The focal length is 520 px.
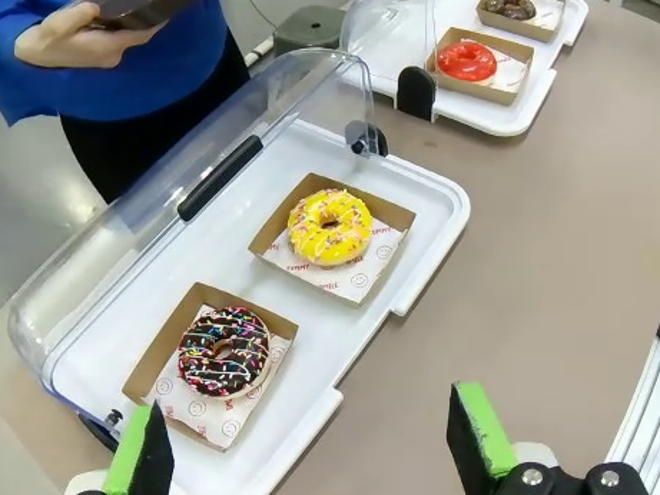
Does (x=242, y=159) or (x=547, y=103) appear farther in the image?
(x=547, y=103)

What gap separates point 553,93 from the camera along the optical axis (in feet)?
2.322

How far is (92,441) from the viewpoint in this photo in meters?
0.478

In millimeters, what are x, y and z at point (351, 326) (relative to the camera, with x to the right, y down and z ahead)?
(22, 80, 521)

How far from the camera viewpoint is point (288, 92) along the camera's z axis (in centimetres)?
46.2

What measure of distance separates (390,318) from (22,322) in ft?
1.157

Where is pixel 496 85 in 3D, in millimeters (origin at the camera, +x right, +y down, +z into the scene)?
(247, -237, 713)

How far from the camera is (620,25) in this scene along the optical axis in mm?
808

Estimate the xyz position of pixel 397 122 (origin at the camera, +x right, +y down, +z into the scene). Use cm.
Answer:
(9.4, -17.1, 69.5)

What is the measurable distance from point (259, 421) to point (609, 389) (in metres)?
0.352

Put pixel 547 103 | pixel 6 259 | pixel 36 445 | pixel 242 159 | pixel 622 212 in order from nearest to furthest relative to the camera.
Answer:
pixel 242 159 → pixel 36 445 → pixel 622 212 → pixel 547 103 → pixel 6 259

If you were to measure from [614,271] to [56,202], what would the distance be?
6.789 ft

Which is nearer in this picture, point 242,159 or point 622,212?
point 242,159

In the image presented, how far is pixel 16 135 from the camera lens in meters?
2.277

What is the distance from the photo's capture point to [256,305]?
51.2cm

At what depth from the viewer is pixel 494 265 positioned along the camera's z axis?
0.556 metres

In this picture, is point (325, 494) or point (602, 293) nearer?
point (325, 494)

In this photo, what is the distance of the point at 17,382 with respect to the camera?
0.520 meters

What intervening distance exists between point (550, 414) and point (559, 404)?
0.014 metres

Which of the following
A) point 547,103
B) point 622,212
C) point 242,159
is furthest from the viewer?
point 547,103

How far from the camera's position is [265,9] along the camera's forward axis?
8.399ft

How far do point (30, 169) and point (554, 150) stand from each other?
224.7 cm

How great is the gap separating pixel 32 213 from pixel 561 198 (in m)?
2.050
